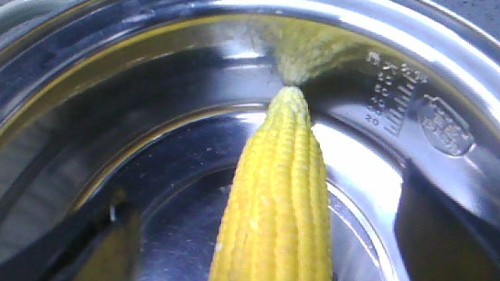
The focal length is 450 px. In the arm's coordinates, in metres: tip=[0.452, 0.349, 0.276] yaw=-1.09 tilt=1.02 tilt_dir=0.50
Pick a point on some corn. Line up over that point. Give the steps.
Corn: at (271, 263)
Going straight down, the gripper lands at: (270, 245)
Gap right in the picture ≈ 0.000 m
Gap up in the picture ≈ -0.004 m
Picture right, in the arm's axes = (cos(yaw), sin(yaw)) = (cos(-1.09), sin(-1.09)) = (0.462, -0.887)
Picture up, in the arm's axes = (-sin(yaw), cos(yaw)) = (0.887, 0.462)
Move = gap right × picture right + gap up × picture up = 0.000 × (0.462, -0.887) + (-0.004) × (0.887, 0.462) = (-0.004, -0.002) m
Goal = tip + move = (0.452, 0.349) + (-0.004, -0.002) = (0.448, 0.347) m
Length of the move = √((-0.004)² + (-0.002)²) = 0.004 m
Lined up to begin with (within 0.02 m)? 0.004 < 0.02, so yes
